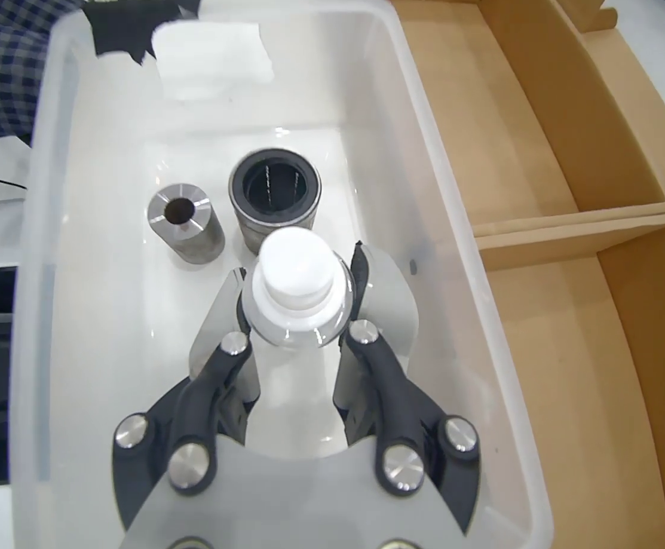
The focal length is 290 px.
Along the camera's viewing axis, the steel cylinder at (186, 222) is 6.3 in out.
Point (536, 537) appears at a camera distance of 4.2 in.
Point (28, 510) sits 3.3 in from the camera.
